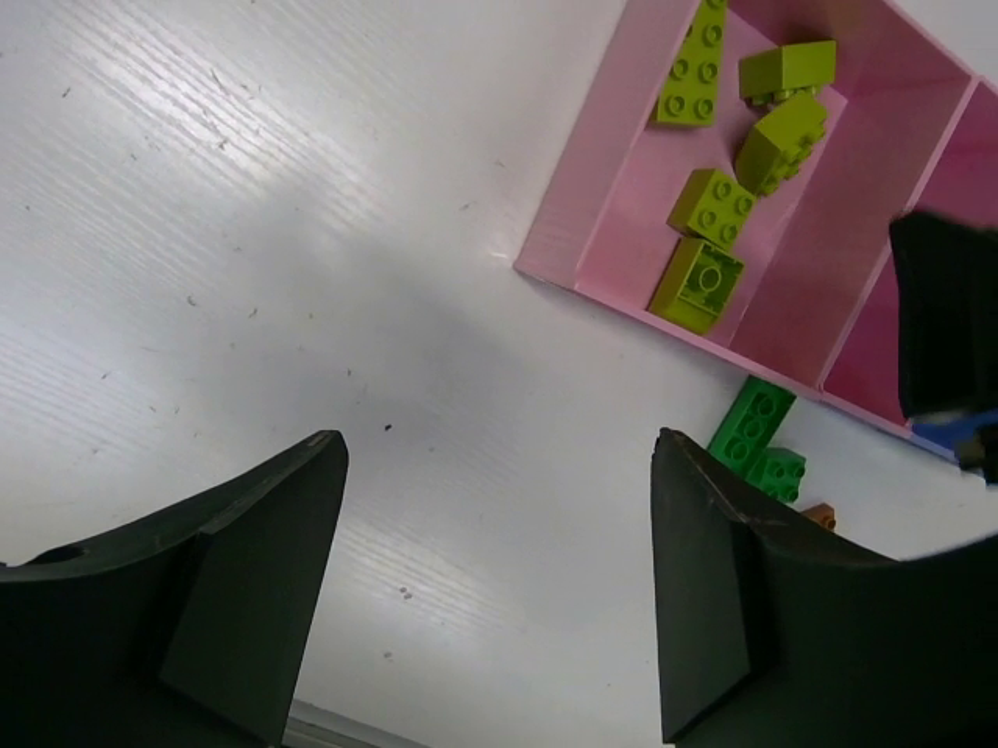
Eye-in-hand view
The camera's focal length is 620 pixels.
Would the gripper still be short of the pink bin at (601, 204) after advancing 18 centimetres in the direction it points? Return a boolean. False
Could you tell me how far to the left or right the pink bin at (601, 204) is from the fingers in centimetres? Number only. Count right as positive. +4.6
